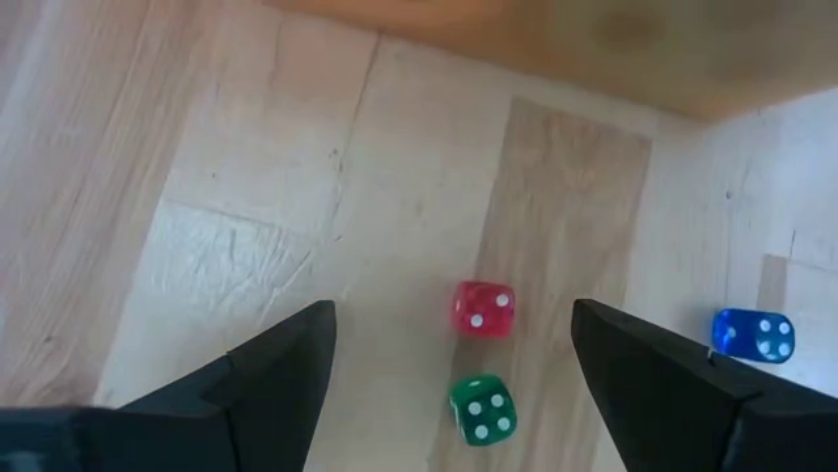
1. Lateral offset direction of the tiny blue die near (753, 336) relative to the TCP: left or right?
Hmm, right.
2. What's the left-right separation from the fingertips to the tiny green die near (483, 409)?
Maybe 0.5 cm right.
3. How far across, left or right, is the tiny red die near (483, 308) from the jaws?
For the tiny red die near (483, 308): 0.5 cm right.
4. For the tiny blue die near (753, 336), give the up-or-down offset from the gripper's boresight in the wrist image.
Go 0.9 cm down.
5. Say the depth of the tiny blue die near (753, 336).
Looks like 11.6 cm.
